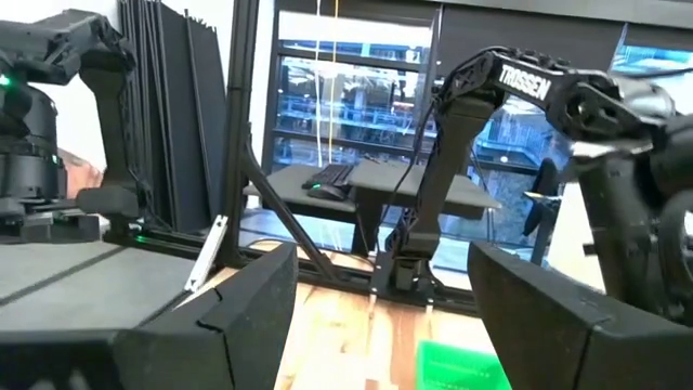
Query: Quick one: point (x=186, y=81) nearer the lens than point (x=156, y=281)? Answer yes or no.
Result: No
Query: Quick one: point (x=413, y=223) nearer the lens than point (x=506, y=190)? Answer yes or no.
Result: Yes
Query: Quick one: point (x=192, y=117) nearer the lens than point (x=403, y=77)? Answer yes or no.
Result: Yes
